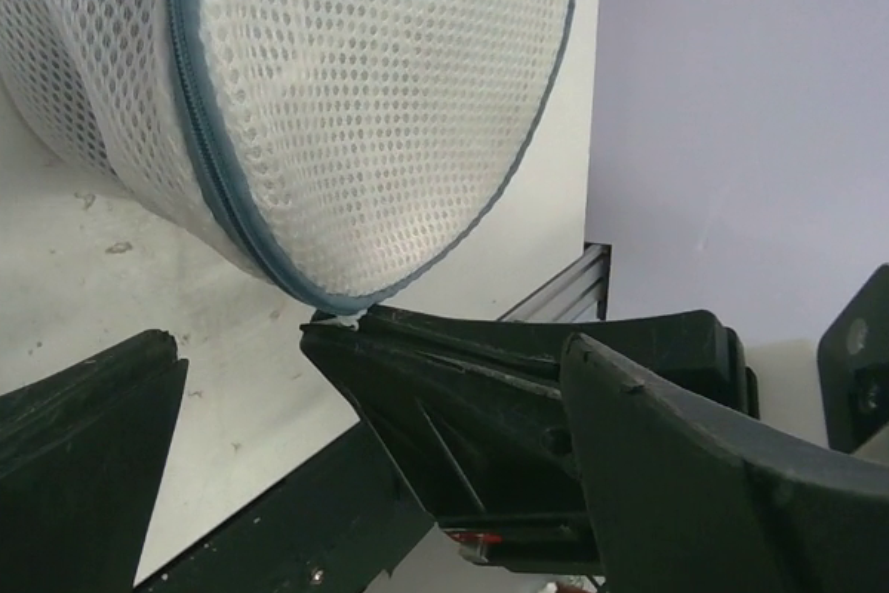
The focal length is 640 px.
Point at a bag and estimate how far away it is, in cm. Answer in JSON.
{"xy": [285, 64], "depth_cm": 14.2}
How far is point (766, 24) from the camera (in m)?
0.562
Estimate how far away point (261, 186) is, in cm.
14.6
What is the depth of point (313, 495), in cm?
38.3
